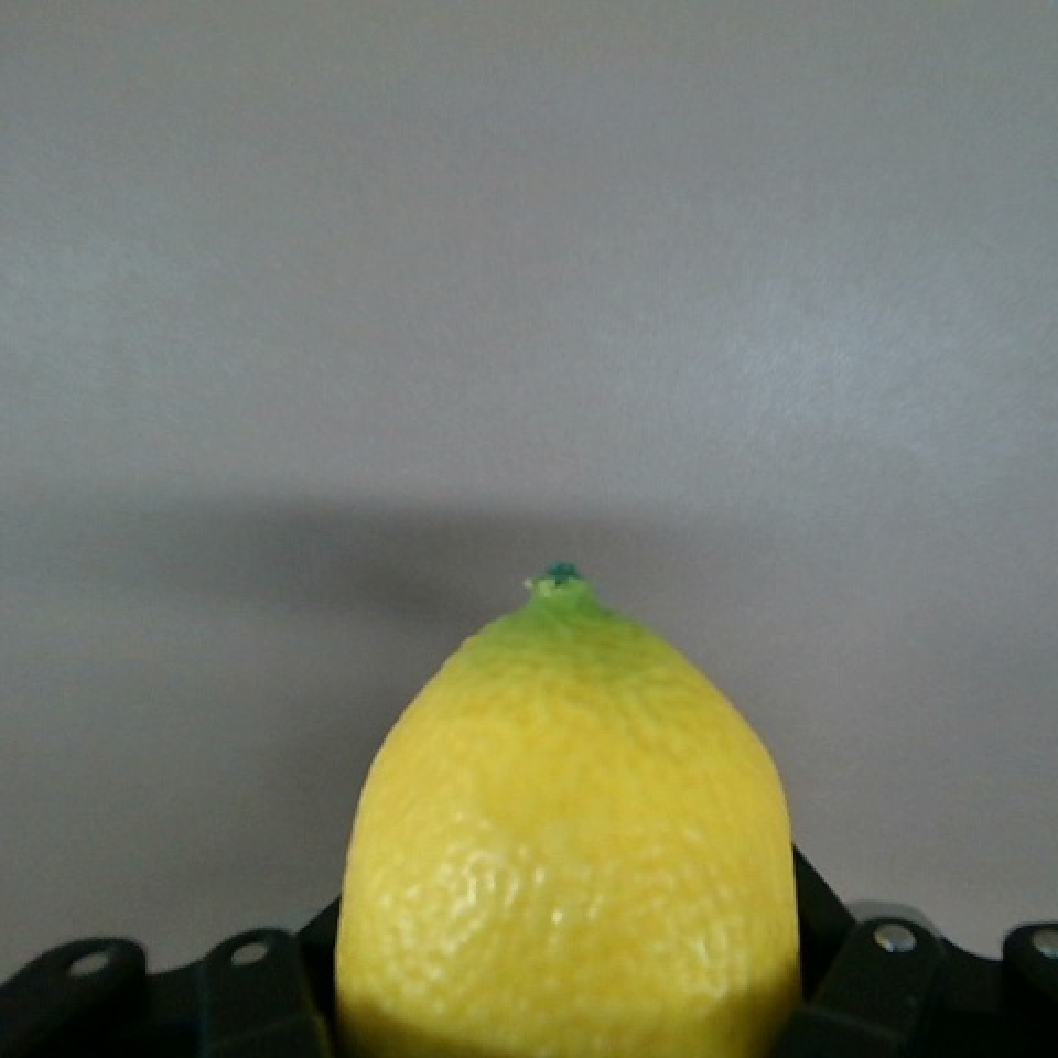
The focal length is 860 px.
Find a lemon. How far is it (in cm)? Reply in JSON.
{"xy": [571, 869], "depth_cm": 8.8}
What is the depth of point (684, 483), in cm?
25.8
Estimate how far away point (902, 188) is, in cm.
25.2
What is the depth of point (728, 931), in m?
0.094
